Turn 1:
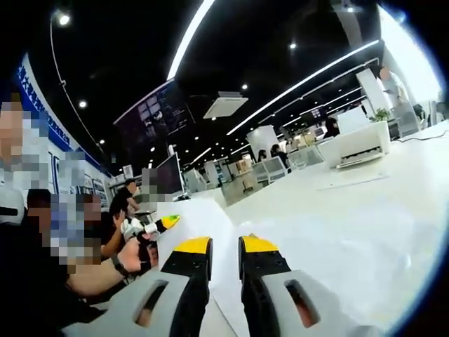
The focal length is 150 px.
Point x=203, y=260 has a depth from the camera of 0.07 meters.
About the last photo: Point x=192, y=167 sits 5.28 meters from the camera.
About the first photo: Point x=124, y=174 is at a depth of 4.05 meters.
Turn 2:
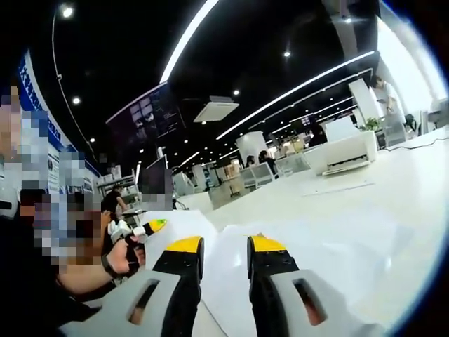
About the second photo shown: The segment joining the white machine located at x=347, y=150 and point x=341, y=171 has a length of 0.13 meters.
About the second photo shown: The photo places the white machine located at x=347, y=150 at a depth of 0.55 meters.
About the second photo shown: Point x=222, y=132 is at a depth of 5.23 meters.
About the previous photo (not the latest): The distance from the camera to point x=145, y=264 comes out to 0.29 meters.
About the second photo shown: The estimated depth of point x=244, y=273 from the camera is 0.20 meters.
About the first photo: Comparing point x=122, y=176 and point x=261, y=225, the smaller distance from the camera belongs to point x=261, y=225.
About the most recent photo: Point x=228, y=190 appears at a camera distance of 5.20 meters.
